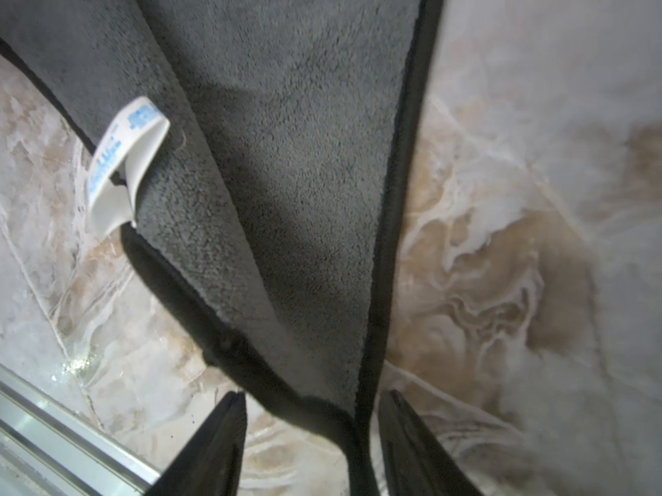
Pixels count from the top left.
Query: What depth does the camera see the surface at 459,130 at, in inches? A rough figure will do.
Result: Somewhere near 4 inches.
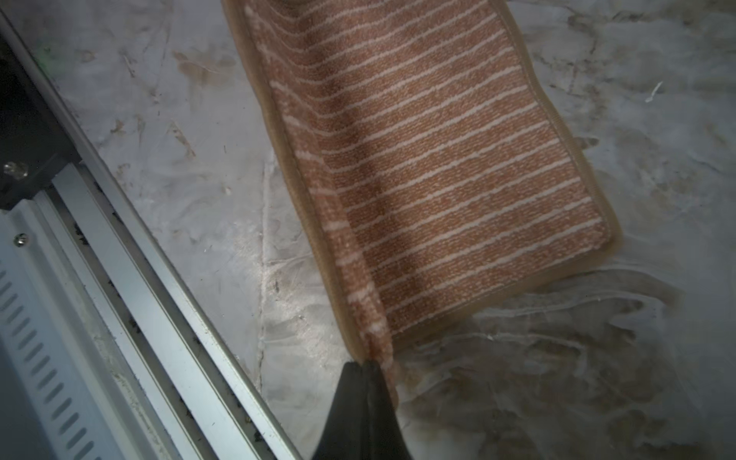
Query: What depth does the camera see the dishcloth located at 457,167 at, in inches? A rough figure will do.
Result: Somewhere near 7 inches.
